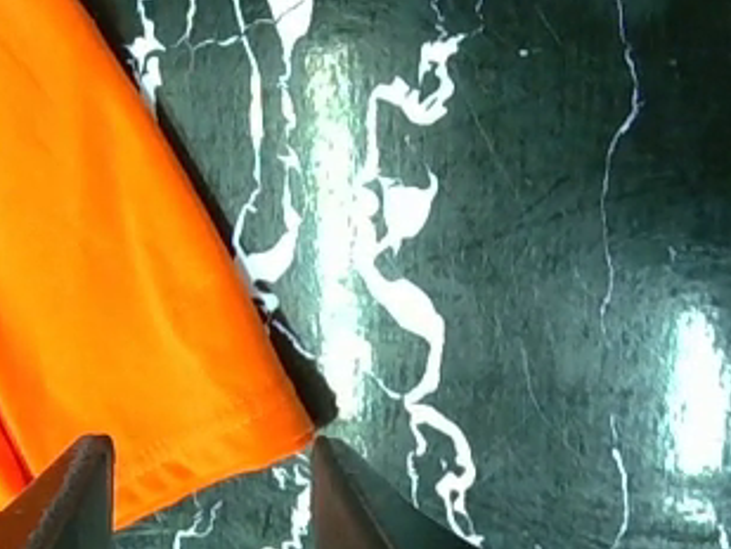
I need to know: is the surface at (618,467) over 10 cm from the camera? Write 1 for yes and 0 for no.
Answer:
1
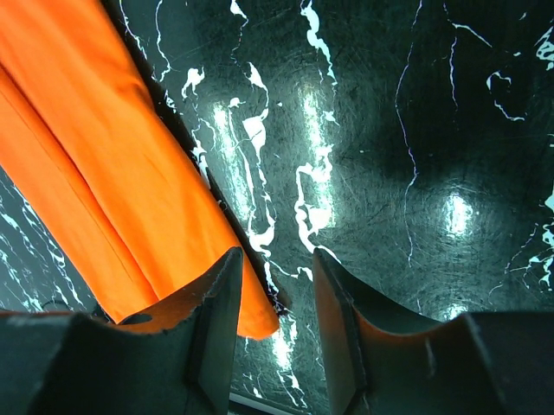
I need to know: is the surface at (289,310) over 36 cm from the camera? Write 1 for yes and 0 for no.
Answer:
0
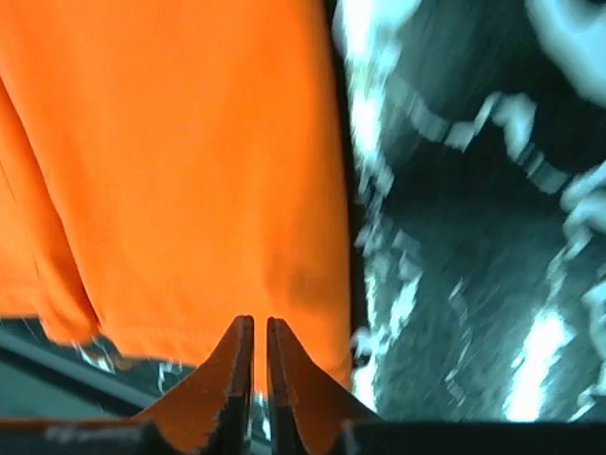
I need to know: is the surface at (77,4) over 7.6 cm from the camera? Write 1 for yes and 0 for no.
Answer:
1
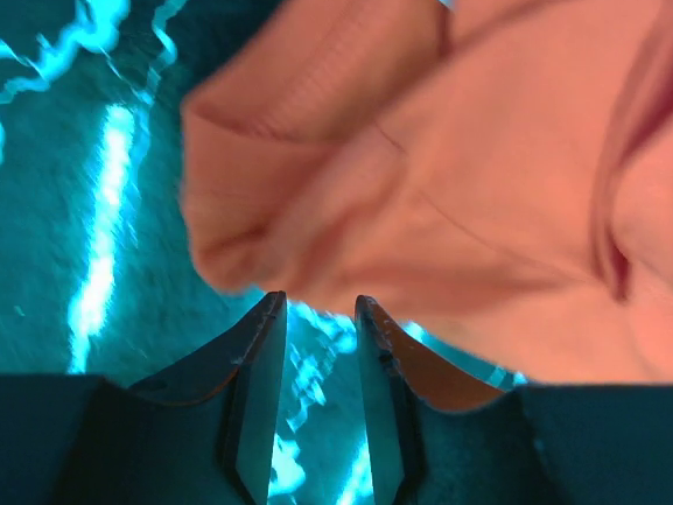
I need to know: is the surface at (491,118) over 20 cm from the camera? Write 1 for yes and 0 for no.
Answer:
0
